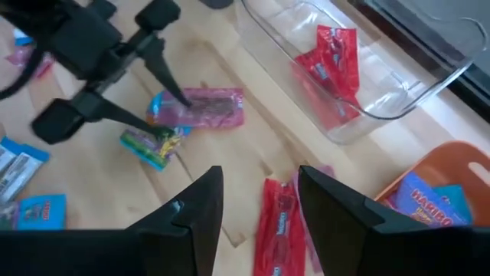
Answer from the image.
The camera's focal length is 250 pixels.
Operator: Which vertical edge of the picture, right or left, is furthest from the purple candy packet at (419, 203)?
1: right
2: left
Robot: 2
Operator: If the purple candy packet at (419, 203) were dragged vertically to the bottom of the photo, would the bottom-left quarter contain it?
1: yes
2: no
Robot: 2
